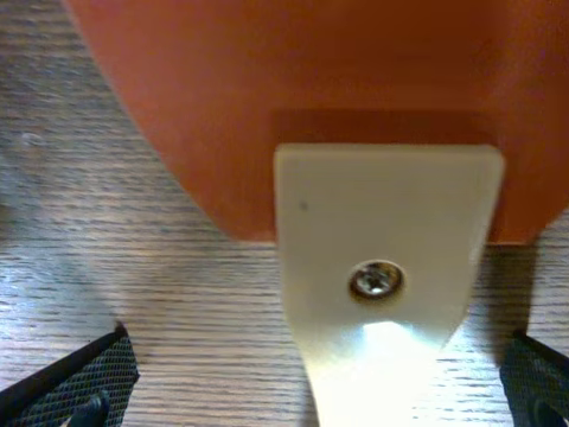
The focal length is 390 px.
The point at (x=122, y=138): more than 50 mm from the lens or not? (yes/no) Yes.
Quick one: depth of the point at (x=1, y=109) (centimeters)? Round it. 7 cm.
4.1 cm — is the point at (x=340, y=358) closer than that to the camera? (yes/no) No.
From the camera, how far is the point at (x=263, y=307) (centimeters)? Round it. 9 cm.
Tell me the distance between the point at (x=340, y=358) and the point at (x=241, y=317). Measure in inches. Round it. 1 in.
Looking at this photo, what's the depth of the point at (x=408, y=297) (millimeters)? 66 mm.
